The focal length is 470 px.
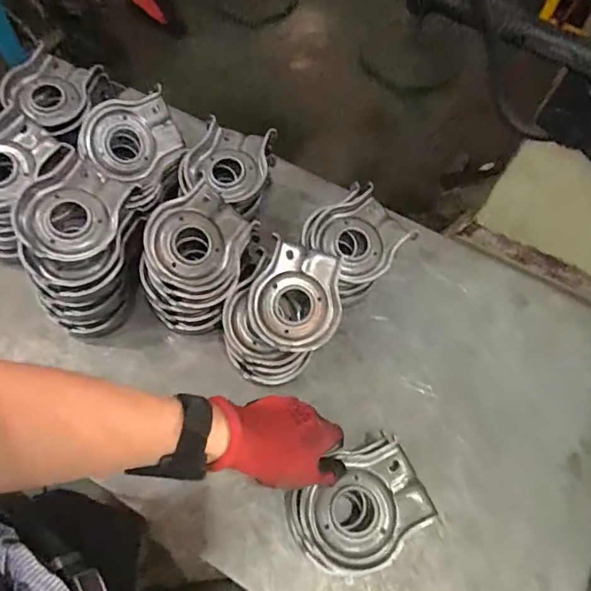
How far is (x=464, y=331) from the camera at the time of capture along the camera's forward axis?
23.78 inches

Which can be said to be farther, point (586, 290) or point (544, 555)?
point (586, 290)

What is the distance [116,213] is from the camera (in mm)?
546

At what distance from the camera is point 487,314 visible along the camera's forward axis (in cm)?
61.4

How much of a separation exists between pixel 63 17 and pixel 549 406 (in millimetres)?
2419

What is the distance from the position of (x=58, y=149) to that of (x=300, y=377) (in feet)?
1.282

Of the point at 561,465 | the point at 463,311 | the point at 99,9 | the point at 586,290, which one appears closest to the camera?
the point at 561,465

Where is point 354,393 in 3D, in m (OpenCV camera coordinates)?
(0.071, 0.118, 0.567)

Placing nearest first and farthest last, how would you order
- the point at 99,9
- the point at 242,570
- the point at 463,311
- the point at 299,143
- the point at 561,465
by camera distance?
the point at 242,570, the point at 561,465, the point at 463,311, the point at 299,143, the point at 99,9

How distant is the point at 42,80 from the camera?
652 mm

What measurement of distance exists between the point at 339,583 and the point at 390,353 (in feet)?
0.853

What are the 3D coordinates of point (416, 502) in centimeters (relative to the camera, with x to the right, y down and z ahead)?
(11.9, 20.4, 46.3)

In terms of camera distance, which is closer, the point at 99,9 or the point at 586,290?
the point at 586,290

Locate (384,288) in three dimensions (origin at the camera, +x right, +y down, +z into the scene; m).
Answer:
(0.119, -0.009, 0.625)

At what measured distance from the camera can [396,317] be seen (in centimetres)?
60.9

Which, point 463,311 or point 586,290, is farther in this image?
point 586,290

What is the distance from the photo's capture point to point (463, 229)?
0.727 meters

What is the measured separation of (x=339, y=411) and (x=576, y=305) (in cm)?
35.9

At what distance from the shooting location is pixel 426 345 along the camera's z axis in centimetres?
59.8

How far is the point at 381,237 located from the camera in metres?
0.600

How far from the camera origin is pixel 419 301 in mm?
624

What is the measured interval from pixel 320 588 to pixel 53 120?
2.170 feet

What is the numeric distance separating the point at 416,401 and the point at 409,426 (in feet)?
0.107
